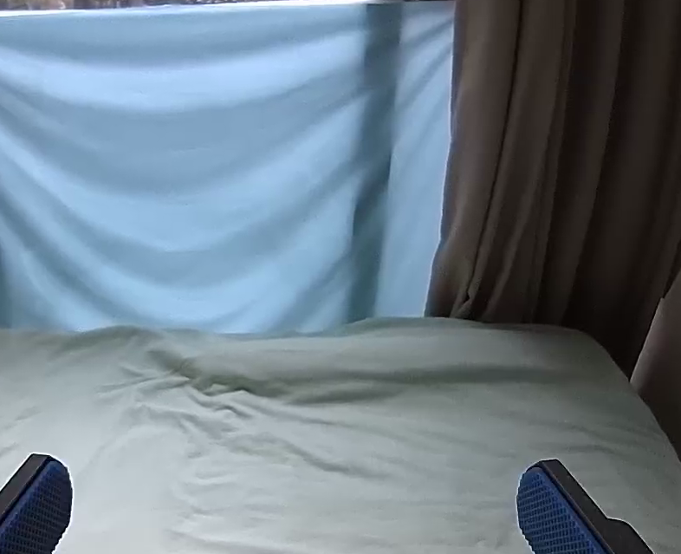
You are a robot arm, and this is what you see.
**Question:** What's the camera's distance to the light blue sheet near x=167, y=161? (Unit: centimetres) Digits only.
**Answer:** 106.4

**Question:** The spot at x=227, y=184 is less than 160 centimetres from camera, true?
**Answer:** Yes.

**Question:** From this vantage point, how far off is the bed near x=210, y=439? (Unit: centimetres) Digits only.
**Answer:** 83.5

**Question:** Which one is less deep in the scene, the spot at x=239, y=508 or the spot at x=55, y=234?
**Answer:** spot at x=239, y=508

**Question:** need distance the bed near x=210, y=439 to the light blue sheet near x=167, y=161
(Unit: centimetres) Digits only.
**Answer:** 58.2

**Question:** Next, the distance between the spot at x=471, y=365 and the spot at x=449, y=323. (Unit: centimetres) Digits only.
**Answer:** 11.5

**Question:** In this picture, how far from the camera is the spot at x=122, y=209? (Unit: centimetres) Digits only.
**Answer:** 109.2

